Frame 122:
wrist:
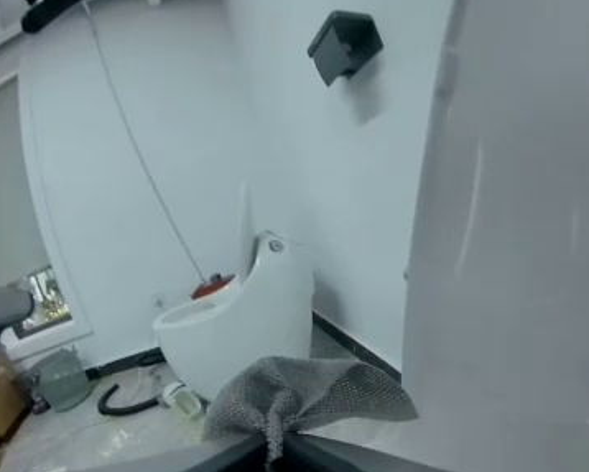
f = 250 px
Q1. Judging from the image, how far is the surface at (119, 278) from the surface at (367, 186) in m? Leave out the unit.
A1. 1.62

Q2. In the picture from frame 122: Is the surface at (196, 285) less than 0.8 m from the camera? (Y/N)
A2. N

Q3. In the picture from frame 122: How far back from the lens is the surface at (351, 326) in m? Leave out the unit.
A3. 1.09

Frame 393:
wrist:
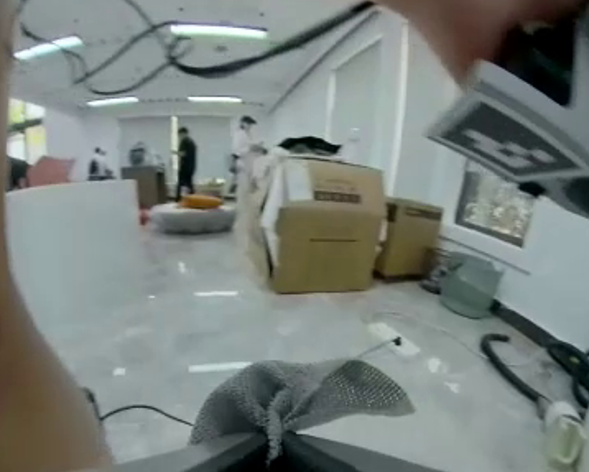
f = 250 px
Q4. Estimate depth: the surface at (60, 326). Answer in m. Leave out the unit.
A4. 0.80

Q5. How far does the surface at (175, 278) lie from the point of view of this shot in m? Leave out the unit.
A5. 1.41

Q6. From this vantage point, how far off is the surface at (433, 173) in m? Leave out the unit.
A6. 2.29

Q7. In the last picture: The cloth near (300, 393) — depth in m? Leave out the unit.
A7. 0.10

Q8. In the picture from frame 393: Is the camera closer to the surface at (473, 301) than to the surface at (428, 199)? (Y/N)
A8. Y

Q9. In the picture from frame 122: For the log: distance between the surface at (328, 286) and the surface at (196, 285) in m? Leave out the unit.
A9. 0.91

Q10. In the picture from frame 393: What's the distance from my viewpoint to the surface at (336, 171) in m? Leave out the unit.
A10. 1.28

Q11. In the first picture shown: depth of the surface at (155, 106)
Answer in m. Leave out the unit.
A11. 1.61

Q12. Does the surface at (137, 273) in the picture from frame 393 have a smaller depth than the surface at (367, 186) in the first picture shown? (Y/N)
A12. N

